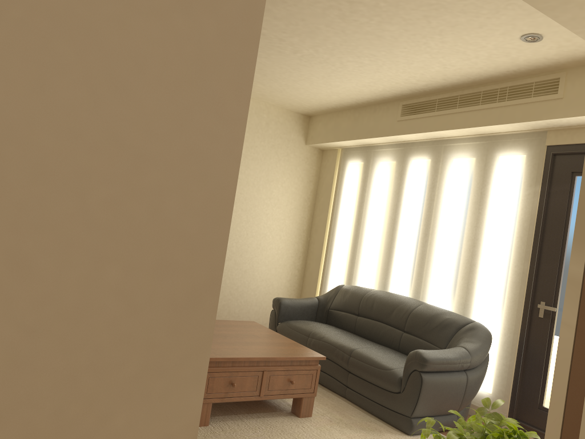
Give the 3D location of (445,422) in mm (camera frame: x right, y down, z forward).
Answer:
(1220, 1611, 4030)

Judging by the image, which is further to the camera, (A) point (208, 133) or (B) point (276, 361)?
(B) point (276, 361)

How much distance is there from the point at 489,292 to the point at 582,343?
12.0 feet

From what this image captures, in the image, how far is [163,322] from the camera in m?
0.56

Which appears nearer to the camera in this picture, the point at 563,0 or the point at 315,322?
the point at 563,0

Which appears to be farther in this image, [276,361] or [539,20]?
[276,361]

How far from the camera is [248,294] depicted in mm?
6653

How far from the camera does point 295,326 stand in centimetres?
529

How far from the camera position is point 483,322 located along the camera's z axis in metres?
4.61

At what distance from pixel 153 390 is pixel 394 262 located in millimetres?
5258

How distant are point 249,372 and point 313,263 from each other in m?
3.43

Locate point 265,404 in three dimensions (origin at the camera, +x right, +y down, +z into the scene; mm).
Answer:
(-212, 1480, 4045)

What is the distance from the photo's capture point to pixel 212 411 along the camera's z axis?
3.73 m

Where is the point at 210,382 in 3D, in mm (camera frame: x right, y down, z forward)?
(-557, 1105, 3444)

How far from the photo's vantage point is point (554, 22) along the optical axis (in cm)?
328

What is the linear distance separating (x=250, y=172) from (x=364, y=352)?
301 centimetres

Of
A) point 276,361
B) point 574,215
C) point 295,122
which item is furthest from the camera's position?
point 295,122

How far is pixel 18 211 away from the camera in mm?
478

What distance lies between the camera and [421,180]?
5.49m

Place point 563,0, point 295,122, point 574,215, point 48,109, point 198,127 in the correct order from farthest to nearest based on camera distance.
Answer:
point 295,122
point 574,215
point 563,0
point 198,127
point 48,109

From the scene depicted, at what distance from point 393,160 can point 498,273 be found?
1893mm

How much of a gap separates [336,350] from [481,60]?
2.78m

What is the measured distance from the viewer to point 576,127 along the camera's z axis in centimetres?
413
